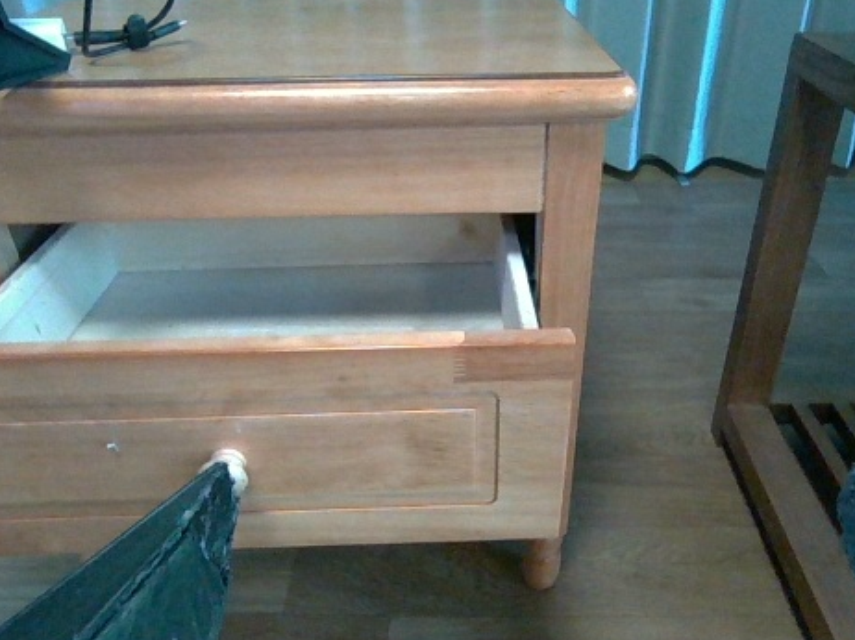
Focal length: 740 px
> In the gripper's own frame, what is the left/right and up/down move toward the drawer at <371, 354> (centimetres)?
left: 5.5 cm, then down: 13.0 cm
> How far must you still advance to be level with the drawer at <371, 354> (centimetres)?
23.1 cm
